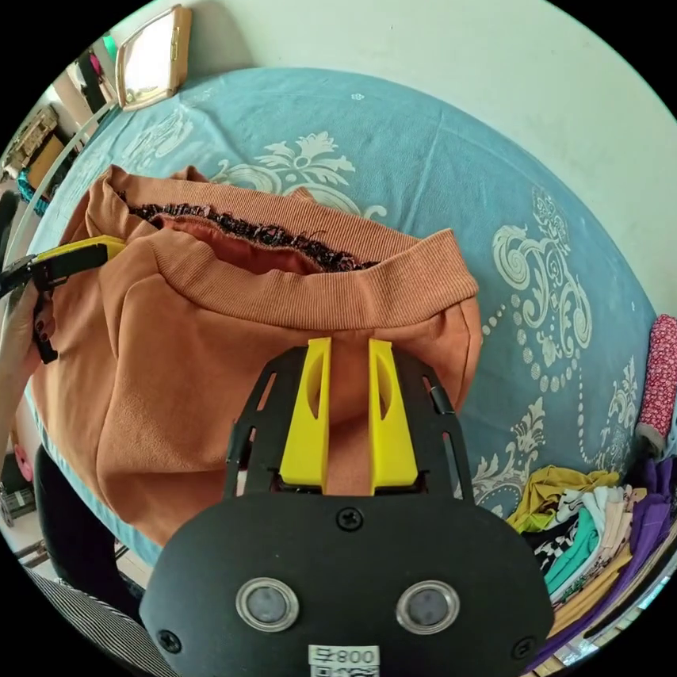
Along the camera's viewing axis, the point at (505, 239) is 23 centimeters out.
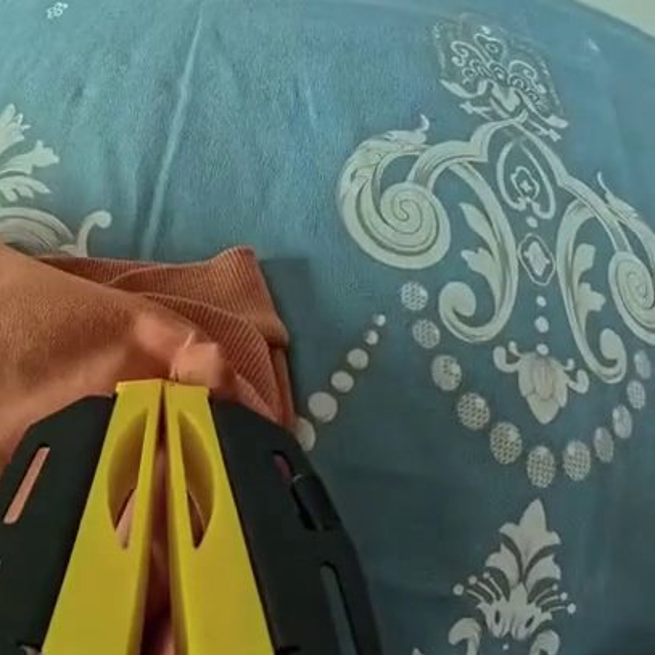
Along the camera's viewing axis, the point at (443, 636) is 20 centimeters out.
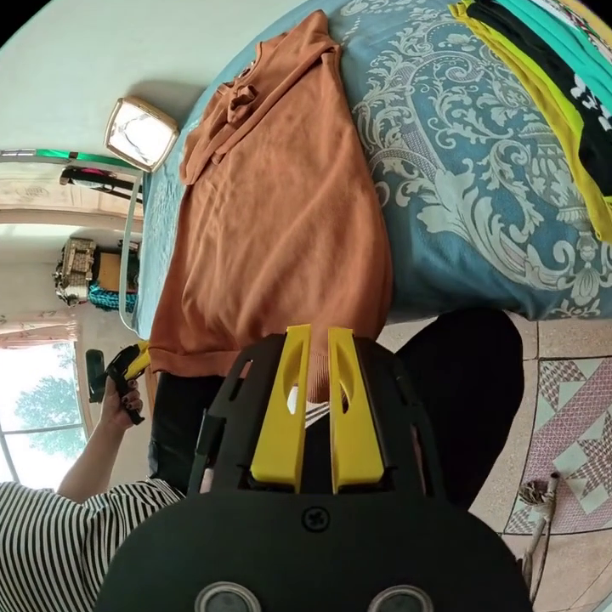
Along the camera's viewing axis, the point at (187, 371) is 46 centimeters out.
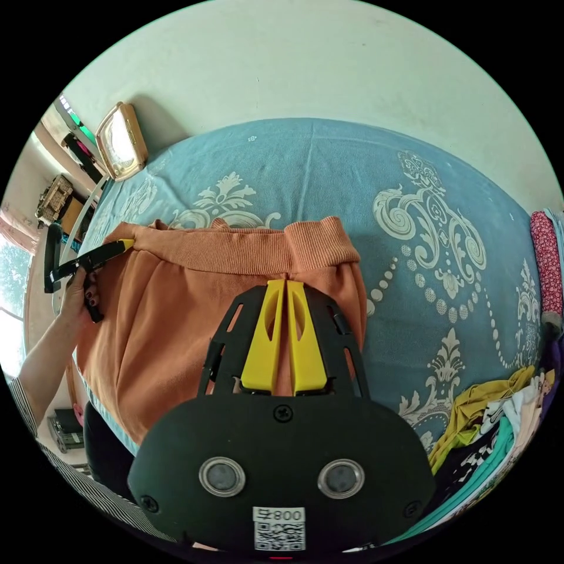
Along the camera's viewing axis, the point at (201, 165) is 33 centimeters out.
